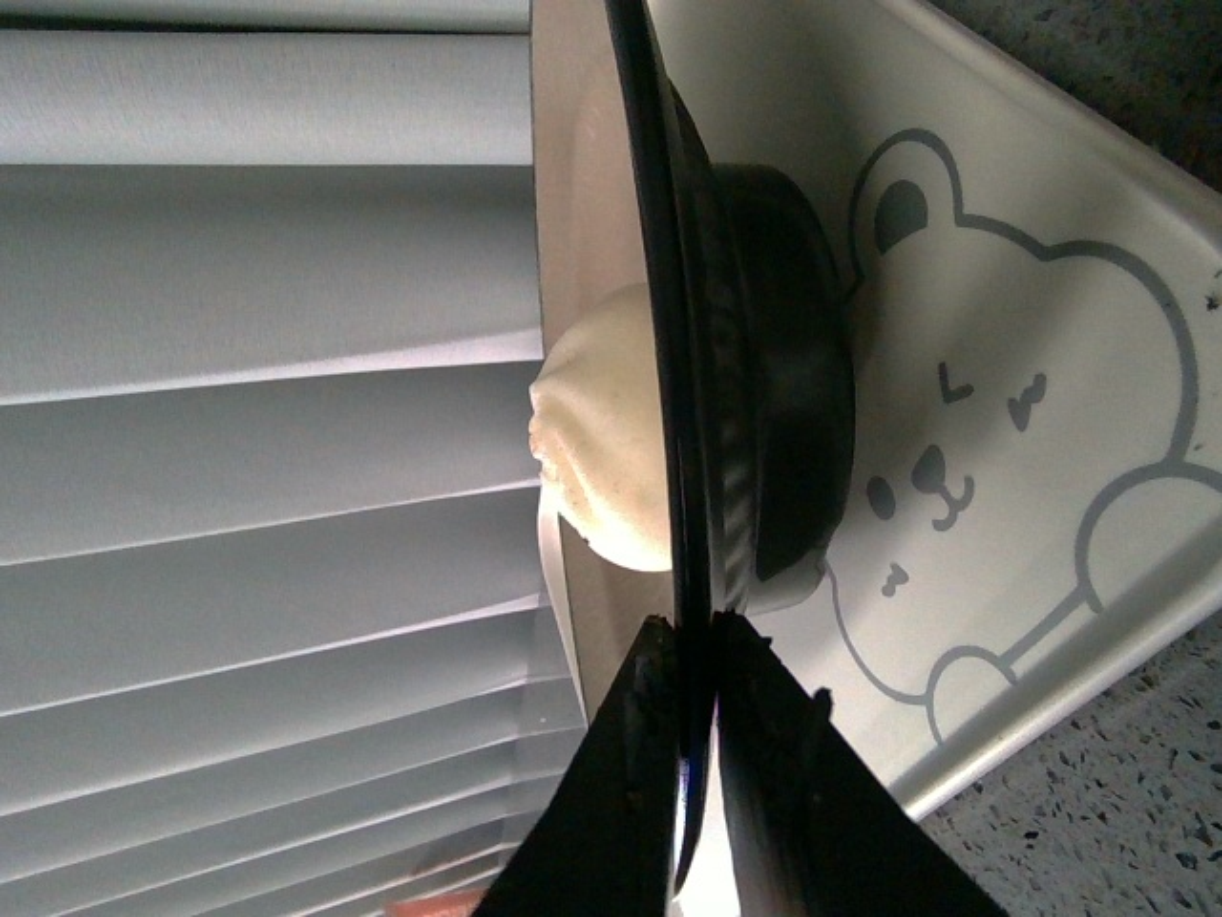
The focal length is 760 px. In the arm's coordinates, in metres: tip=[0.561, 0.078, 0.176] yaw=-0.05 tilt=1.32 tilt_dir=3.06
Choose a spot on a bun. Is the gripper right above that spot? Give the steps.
Bun: pixel (602, 449)
Spot straight below the gripper: (1098, 569)
Offset right in the image ≈ -0.064 m
Offset up in the image ≈ -0.005 m, ignoring height (the point only appears above the landing spot because of the viewpoint)
Image right, in the arm's axes = (cos(yaw), sin(yaw)) = (cos(-0.05), sin(-0.05)) = (0.999, -0.050)
Image up, in the arm's axes = (-sin(yaw), cos(yaw)) = (0.050, 0.999)
Move = offset right · image right + offset up · image up = -0.064 · (0.999, -0.050) + (-0.005) · (0.050, 0.999) = (-0.064, -0.002) m
Goal = tip + move = (0.561, 0.078) + (-0.064, -0.002) = (0.497, 0.076) m
Length of the move = √((-0.064)² + (-0.002)²) = 0.064 m
Lined up (within 0.02 m)? 0.064 ≥ 0.02, so no
